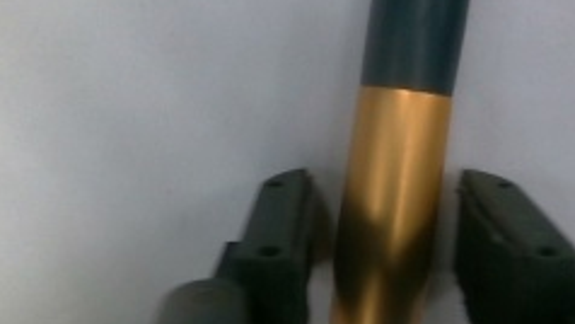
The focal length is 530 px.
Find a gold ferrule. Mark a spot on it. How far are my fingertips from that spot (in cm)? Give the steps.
Where the fingertips would meet: pixel (378, 220), depth ≈ 11.2 cm
Gold ferrule: pixel (399, 131), depth ≈ 8.9 cm
Ahead = object depth - fingertip depth = 8.9 - 11.2 = -2.3 cm
Right of the fingertips ≈ 0.2 cm
Down from the fingertips ≈ -1.7 cm
Straight-line distance = √(ahead² + right² + down²) = √((-2.3)² + 0.2² + (-1.7)²) = 2.9 cm
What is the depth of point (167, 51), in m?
0.104
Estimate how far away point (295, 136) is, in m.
0.106
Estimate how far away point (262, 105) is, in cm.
10.5
